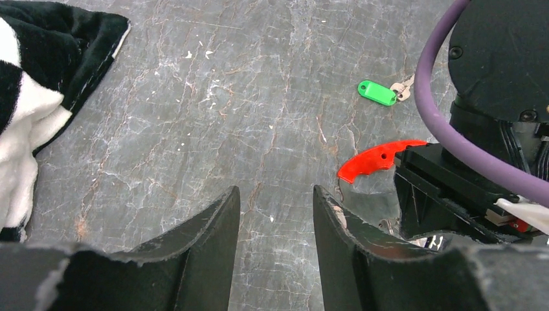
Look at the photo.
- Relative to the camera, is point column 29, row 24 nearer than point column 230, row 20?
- Yes.
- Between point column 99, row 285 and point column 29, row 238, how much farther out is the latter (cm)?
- 24.8 cm.
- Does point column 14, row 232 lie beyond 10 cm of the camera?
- Yes.
